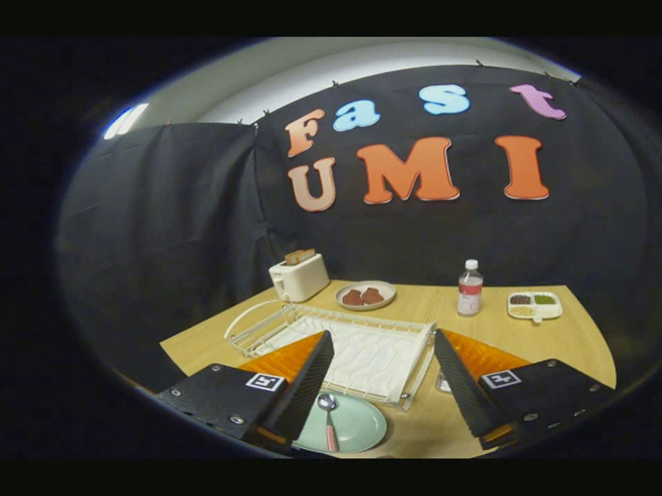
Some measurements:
**Camera-to-point at (223, 190) range in mm? Digits only.**
935

**Locate a flat black lid and estimate the distance from the camera (mm). Don't guess: give null if it isn't shown.**
null

